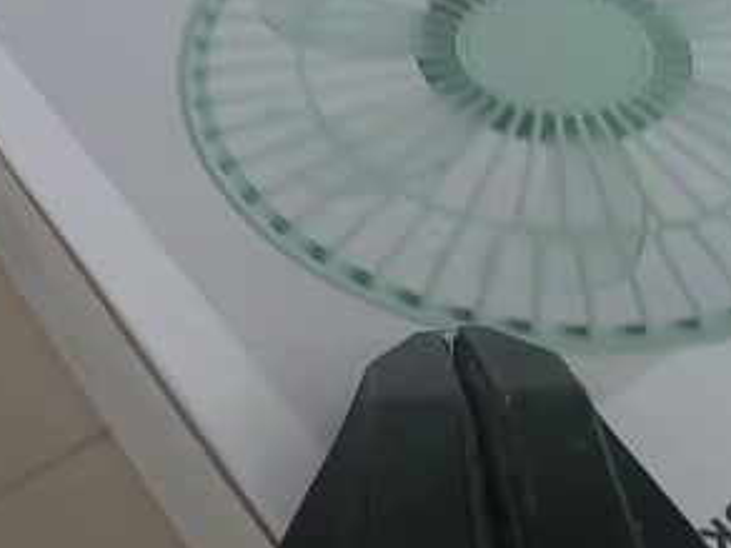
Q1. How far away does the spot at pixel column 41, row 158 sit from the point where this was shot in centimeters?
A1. It's roughly 13.5 cm from the lens.

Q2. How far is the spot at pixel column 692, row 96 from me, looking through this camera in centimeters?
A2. Estimated at 14.5 cm.

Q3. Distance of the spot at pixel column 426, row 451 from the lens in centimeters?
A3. It's roughly 7.2 cm from the lens.

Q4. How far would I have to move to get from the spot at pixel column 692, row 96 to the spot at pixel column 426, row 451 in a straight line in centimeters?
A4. It's about 9.4 cm.

